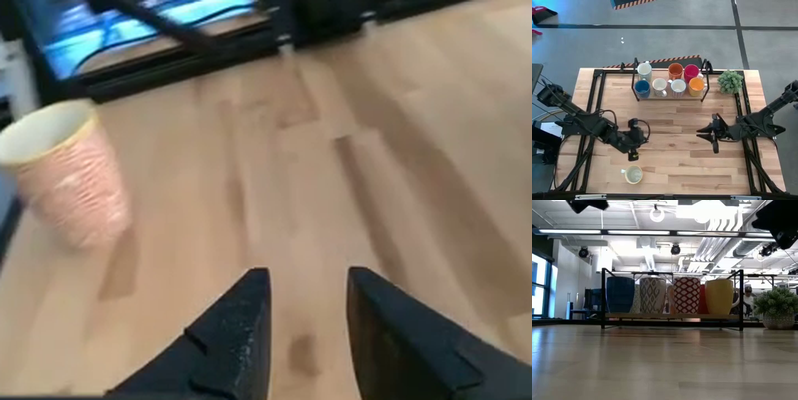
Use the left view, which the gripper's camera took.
The cream mug located at (65,166) — left of the gripper or not? Return a boolean.
True
Suppose you drive the end effector forward by 0.6 m. Would you still come up short of the cream mug located at (65,166)? Return a boolean.
False
